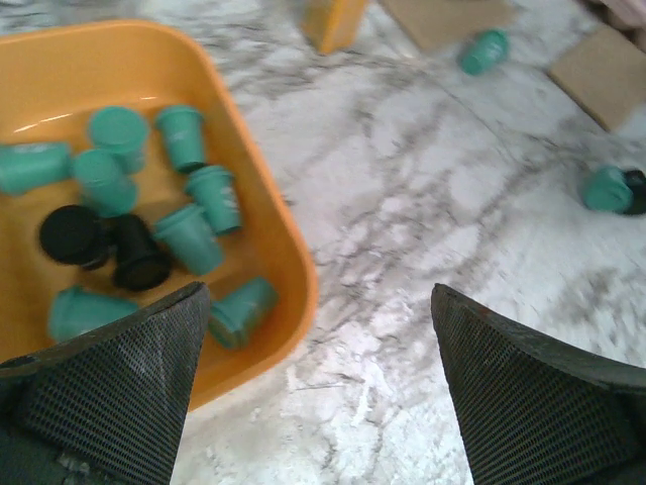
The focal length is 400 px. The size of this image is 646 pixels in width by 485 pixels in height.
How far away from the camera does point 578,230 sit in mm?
372

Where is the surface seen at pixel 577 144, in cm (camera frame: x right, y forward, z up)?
(27.0, 41.4, 10.5)

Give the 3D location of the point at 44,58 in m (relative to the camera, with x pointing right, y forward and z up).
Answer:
(-0.177, 0.249, 0.118)

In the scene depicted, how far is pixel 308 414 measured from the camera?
260 millimetres

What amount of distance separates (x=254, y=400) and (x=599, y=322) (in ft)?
0.980

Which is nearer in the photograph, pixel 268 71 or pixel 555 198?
pixel 268 71

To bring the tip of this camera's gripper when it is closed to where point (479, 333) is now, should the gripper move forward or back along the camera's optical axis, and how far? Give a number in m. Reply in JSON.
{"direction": "back", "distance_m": 0.048}

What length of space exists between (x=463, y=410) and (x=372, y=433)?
0.556 feet

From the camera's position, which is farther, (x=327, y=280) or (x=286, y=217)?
(x=327, y=280)

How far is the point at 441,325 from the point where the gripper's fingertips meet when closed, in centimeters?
5.0

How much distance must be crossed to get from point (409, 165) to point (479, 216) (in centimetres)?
7.8

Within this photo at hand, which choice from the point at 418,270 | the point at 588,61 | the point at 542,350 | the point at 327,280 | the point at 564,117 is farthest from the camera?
the point at 588,61

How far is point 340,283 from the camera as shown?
0.980 ft

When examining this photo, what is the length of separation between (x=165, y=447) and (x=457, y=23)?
18.68 inches

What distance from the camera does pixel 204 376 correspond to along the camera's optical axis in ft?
0.807

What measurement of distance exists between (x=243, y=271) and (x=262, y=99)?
15.8cm

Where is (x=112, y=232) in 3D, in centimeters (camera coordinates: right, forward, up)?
(-13.1, 24.4, 0.7)

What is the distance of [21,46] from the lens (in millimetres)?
237

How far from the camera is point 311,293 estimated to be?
0.221m

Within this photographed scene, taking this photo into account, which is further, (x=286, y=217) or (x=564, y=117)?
(x=564, y=117)

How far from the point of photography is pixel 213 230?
0.266 metres

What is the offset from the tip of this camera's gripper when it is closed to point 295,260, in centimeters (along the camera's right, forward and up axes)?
(-1.0, 8.7, 0.8)

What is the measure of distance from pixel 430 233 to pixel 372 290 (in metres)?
0.075

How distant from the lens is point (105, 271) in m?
0.258

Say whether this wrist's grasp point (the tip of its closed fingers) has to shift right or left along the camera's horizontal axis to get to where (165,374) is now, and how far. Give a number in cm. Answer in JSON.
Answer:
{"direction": "left", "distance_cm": 3.9}

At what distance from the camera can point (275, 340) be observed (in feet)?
0.781

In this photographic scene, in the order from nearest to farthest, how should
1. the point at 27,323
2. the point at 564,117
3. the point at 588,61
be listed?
the point at 27,323
the point at 564,117
the point at 588,61
